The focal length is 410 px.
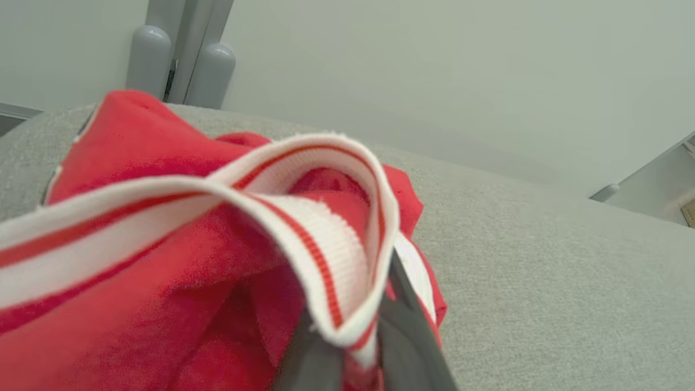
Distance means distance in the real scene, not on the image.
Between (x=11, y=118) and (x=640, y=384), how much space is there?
70.5 centimetres

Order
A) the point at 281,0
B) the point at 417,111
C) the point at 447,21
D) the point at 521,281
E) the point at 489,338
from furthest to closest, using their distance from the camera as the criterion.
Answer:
the point at 417,111 → the point at 447,21 → the point at 281,0 → the point at 521,281 → the point at 489,338

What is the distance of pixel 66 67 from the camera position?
1.558 feet

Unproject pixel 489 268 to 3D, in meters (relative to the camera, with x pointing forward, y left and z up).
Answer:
(0.269, -0.098, -0.049)

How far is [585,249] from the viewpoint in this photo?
0.35m

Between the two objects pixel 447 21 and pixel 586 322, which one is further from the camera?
pixel 447 21

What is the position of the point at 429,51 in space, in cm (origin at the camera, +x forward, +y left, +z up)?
(57.5, -11.4, 19.6)

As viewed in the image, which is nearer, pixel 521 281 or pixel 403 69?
pixel 521 281

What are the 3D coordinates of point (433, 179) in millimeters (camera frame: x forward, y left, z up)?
(322, -68, 13)

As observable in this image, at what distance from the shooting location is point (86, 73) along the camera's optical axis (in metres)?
0.49

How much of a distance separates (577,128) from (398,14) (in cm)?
42.4

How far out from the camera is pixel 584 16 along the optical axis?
0.58 meters

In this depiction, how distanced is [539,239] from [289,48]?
375 mm

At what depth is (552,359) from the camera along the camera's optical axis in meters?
0.23

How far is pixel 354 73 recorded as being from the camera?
0.57 m

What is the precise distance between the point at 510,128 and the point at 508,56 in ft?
0.50

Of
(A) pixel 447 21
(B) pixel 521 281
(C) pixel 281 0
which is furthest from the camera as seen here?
(A) pixel 447 21

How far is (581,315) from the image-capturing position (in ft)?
0.93

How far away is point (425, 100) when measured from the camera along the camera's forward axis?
0.64 metres

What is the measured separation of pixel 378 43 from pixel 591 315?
1.352ft

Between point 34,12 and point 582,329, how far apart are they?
58.8cm

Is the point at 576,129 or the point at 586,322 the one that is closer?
the point at 586,322

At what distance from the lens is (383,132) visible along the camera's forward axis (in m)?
0.66
